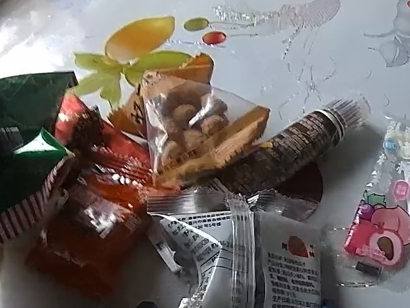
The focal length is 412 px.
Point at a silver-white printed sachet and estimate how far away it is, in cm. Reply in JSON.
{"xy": [275, 302], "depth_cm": 13.2}
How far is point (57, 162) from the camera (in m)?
0.146
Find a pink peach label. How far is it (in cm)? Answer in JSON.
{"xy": [385, 212], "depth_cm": 19.1}
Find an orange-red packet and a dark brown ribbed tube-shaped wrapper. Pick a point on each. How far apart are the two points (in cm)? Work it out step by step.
Orange-red packet: pixel (87, 230), depth ≈ 18.3 cm
Dark brown ribbed tube-shaped wrapper: pixel (308, 136), depth ≈ 20.1 cm
Difference across the image ≈ 11.5 cm
Depth difference = 20.1 − 18.3 = 1.8 cm
Straight-line distance = √(difference across the image² + depth difference²) = √(11.5² + 1.8²) = 11.6 cm
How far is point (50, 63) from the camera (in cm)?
29.3
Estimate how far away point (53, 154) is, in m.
0.145
